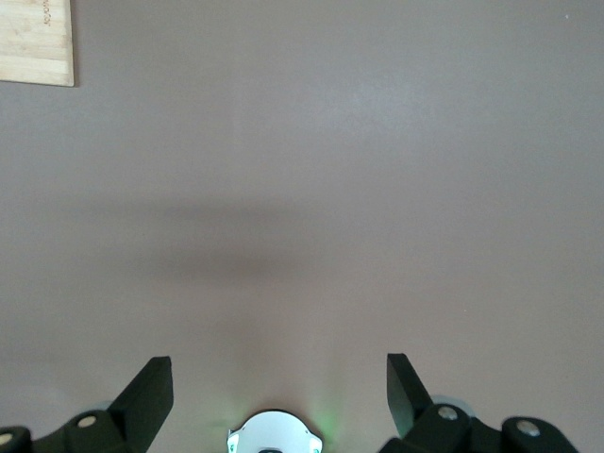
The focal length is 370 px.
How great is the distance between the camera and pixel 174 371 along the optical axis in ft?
2.290

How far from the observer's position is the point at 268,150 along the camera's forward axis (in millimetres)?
605

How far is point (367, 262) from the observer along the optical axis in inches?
25.31

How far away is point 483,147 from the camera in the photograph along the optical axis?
0.596 m

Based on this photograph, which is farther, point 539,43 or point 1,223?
point 1,223

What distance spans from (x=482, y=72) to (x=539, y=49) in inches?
3.55

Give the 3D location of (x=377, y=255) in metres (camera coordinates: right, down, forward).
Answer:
(0.127, 0.048, 0.639)

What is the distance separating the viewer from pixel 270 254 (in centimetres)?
64.3

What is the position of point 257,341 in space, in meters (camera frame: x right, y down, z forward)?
(-0.088, 0.211, 0.681)

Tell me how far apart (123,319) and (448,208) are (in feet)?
2.038

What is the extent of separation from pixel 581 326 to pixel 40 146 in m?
1.005

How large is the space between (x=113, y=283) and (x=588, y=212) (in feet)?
2.763

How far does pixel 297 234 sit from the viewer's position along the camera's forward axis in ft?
2.082

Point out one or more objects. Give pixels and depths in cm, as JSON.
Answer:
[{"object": "cutting board", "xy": [35, 42], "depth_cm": 57.3}]

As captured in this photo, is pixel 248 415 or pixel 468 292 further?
pixel 248 415

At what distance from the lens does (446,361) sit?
68.1 cm

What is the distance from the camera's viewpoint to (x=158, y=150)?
0.609 meters

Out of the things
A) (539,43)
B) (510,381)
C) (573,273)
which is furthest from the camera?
(510,381)
